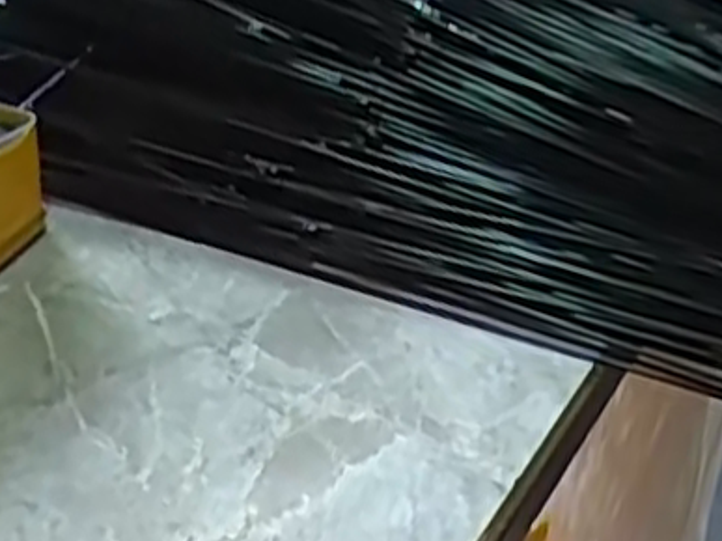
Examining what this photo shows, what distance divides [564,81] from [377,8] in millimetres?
119

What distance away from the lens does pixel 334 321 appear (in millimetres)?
510

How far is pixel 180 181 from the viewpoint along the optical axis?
56.4 centimetres

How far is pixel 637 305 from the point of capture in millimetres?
518

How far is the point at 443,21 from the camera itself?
2.160 ft

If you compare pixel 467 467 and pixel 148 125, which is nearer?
pixel 467 467

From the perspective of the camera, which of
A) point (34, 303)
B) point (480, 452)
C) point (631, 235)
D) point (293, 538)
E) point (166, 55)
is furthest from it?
point (166, 55)

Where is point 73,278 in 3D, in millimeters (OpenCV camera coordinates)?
(-131, 4, 520)

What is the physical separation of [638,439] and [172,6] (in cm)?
53.6

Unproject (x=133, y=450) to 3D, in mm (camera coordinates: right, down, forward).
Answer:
(-86, 68, 433)

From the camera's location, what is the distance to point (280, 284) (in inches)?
20.80

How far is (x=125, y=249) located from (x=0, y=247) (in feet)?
0.200

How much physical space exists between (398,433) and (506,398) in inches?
2.11

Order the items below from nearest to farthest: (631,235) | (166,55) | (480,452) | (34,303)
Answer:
1. (480,452)
2. (34,303)
3. (631,235)
4. (166,55)

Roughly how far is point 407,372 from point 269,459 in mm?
80

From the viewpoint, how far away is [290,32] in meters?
0.637

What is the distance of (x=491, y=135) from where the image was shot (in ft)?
1.980

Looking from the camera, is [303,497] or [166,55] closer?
[303,497]

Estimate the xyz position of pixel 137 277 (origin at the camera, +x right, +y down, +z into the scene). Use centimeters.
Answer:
(-10.4, 0.3, 52.7)

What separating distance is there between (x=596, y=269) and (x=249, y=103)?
20.6 cm

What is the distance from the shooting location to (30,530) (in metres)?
0.397

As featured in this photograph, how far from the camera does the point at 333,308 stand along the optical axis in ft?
1.700
